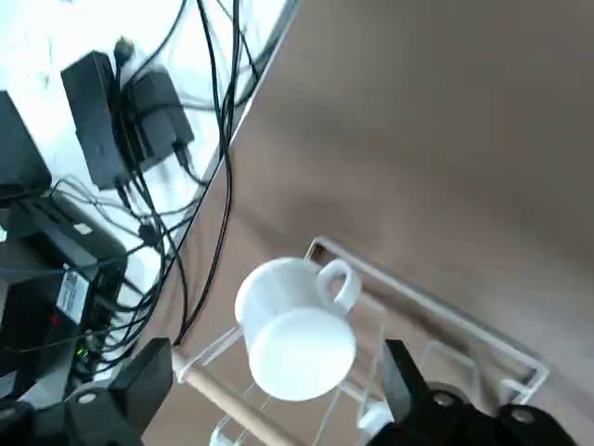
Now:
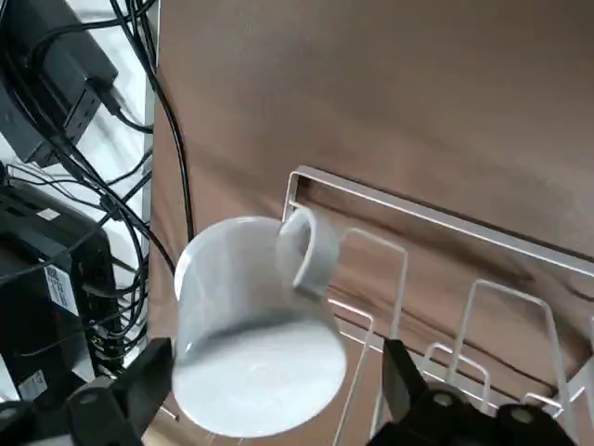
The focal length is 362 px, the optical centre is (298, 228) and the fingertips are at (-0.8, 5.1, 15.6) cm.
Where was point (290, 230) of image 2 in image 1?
[325, 274]
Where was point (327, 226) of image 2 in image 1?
[353, 275]
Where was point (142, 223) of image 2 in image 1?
[174, 254]
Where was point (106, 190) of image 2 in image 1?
[156, 219]
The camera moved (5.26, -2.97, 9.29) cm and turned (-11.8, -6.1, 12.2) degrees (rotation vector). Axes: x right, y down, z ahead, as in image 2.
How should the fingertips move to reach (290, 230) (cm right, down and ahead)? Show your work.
Same point in image 1: (325, 274)
Lens distortion: small
With the camera's turn undone = (325, 274) rotated by (11.8, 6.1, -12.2) degrees = (365, 189)
Shift in x = 365 - 290 = 75 px
Pixels from centre = 365 - 298 = 67 px
Depth = (focal length * move right - pixels from centre * move ahead) / shift = (362 * 5.26 - 67 * 9.29) / 75 = (1904.12 - 622.43) / 75 = 1281.69 / 75 = 17.1 cm
Right of the camera = (x - centre x) * depth / focal length = (290 - 298) * 17.1 / 362 = -0.4 cm
Down from the camera = (y - centre y) * depth / focal length = (230 - 228) * 17.1 / 362 = 0.1 cm
Offset = (right, down, depth) - fingertips = (-0.4, 0.1, 17.1) - (-0.8, 5.1, 15.6) = (0.4, -5.0, 1.5) cm
Between the fingers? no
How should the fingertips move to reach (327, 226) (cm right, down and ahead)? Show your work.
Same point in image 1: (353, 275)
Lens distortion: small
With the camera's turn undone = (353, 275) rotated by (11.8, 6.1, -12.2) degrees = (394, 184)
Shift in x = 394 - 327 = 67 px
Pixels from centre = 394 - 298 = 96 px
Depth = (focal length * move right - pixels from centre * move ahead) / shift = (362 * 5.26 - 96 * 9.29) / 67 = (1904.12 - 891.84) / 67 = 1012.28 / 67 = 15.1 cm
Right of the camera = (x - centre x) * depth / focal length = (327 - 298) * 15.1 / 362 = 1.2 cm
Down from the camera = (y - centre y) * depth / focal length = (226 - 228) * 15.1 / 362 = -0.1 cm
Offset = (right, down, depth) - fingertips = (1.2, -0.1, 15.1) - (-0.8, 5.1, 15.6) = (2.0, -5.2, -0.5) cm
Between the fingers? no
